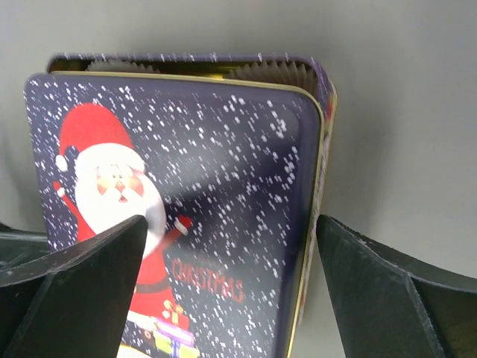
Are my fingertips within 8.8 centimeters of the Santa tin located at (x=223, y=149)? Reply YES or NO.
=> YES
